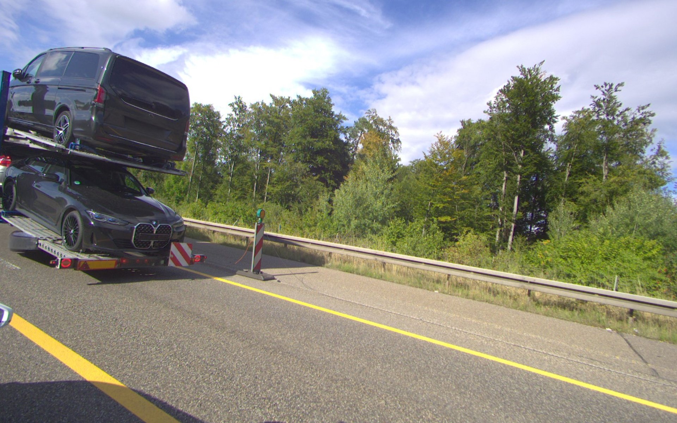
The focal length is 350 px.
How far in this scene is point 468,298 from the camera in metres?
8.72

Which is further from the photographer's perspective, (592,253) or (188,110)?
(592,253)

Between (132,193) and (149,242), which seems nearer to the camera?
(149,242)

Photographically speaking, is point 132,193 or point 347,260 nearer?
point 132,193

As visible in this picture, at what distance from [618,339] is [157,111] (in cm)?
929

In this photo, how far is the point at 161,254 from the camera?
6022 mm

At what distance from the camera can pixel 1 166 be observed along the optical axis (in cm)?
669

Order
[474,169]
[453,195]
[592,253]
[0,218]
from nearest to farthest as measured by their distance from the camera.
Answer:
[0,218] < [592,253] < [453,195] < [474,169]

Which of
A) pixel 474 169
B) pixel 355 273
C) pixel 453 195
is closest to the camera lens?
pixel 355 273

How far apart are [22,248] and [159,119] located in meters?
3.12

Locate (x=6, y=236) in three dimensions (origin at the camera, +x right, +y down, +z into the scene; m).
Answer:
(-5.85, 0.26, 6.11)

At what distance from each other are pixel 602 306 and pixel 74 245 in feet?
36.5

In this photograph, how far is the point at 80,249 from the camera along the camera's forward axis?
5690mm

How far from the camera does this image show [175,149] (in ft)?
21.7

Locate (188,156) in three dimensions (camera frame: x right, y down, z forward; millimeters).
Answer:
(-3023, -1237, 6934)

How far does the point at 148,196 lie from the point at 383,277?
6.32 metres

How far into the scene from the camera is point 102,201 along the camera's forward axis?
5767 millimetres

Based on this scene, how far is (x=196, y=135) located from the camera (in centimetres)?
715

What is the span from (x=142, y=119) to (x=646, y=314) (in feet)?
36.5

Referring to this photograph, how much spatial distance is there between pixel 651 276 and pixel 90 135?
18551 mm

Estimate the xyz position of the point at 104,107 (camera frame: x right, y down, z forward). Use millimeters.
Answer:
(-3801, -1764, 5607)

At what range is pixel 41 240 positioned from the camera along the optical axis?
19.4ft

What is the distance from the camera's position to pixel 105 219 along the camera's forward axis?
5519 millimetres
